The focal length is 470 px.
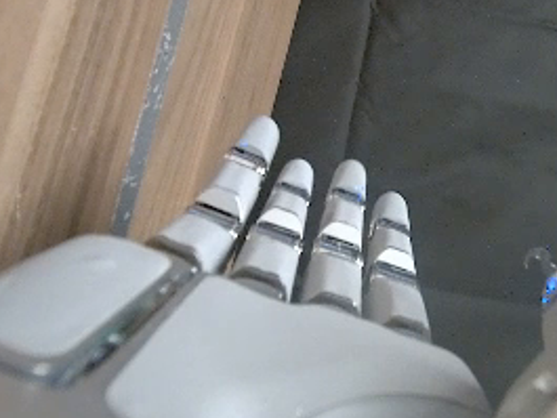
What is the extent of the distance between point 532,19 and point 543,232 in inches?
8.67

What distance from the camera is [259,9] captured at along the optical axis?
14.91 inches

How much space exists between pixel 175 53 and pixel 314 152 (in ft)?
0.85

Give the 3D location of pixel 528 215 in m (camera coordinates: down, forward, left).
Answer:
(0.007, 0.476, -0.279)

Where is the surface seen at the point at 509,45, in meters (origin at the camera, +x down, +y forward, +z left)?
(-0.169, 0.474, -0.256)

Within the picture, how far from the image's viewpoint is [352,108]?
500mm

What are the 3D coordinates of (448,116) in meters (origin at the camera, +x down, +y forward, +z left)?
(-0.094, 0.486, -0.188)

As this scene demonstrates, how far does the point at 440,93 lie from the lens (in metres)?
0.49

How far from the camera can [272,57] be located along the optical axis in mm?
448

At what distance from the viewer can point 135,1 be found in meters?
0.22

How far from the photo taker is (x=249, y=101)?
415mm

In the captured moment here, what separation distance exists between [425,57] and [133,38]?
1.172 ft

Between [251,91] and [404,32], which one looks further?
[404,32]

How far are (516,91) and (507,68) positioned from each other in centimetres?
2.6

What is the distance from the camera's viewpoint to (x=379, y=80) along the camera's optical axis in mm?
495

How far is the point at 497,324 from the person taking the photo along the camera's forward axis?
1.590 feet

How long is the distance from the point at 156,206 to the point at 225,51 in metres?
0.11

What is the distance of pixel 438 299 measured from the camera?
0.49 m

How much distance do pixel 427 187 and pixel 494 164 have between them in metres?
0.08
